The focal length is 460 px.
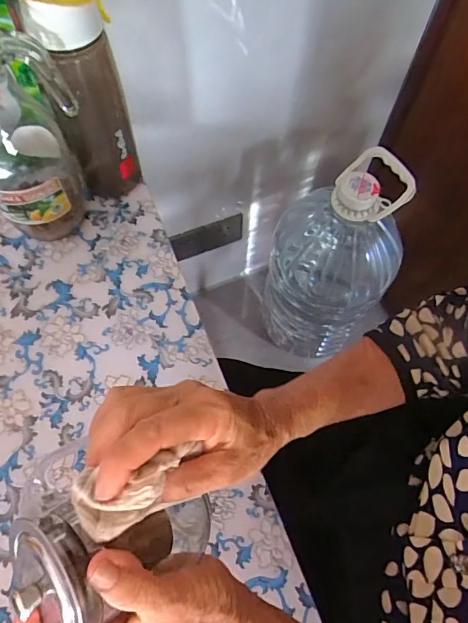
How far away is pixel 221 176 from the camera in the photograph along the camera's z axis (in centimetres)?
77.4

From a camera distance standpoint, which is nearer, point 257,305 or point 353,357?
point 353,357

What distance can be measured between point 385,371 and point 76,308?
0.33m

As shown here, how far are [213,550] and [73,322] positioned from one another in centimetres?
26.7

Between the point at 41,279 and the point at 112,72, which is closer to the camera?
the point at 112,72

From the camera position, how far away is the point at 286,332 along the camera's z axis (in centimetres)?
96.5

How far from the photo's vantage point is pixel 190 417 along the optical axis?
0.25 meters

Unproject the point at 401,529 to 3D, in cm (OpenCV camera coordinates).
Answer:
(13.8, 18.0, 37.5)

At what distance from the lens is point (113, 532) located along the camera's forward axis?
0.24 m

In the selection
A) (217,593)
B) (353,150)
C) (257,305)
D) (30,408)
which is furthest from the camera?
(257,305)

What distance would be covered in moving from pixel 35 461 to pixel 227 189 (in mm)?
557

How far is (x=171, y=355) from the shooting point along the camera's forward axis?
1.566 feet

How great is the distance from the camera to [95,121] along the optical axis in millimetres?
493

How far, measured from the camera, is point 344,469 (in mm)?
451

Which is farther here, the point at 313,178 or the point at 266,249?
the point at 266,249

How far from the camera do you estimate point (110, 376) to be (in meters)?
0.47

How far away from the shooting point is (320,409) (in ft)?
1.06

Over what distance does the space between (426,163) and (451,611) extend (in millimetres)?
695

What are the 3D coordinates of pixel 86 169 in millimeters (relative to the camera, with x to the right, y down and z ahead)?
(-180, -174, 556)

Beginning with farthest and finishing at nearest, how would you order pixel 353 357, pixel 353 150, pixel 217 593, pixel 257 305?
pixel 257 305
pixel 353 150
pixel 353 357
pixel 217 593

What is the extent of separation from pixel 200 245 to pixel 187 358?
19.31 inches

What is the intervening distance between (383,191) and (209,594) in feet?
1.96

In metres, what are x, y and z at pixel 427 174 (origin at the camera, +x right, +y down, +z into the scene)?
(0.340, -0.240, 0.800)
